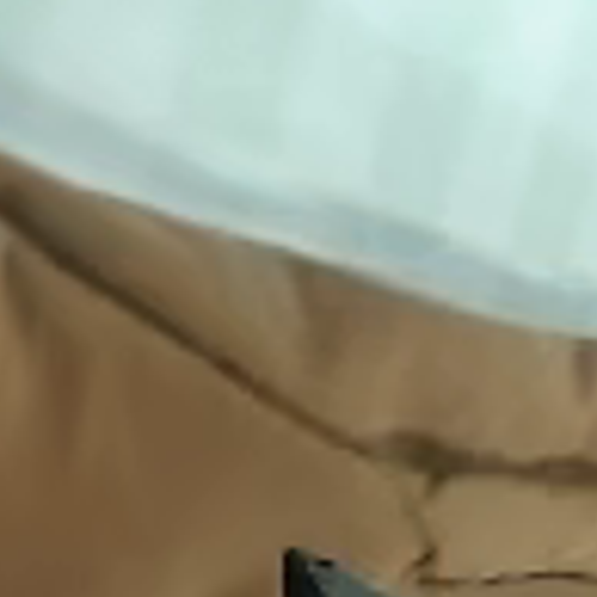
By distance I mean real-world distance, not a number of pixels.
Euclidean distance pixel (323, 169) to pixel (593, 335): 15.5 cm.
pixel (489, 132) → pixel (390, 181) length: 4.3 cm.
camera-to-pixel (360, 187) distance: 37.9 cm.
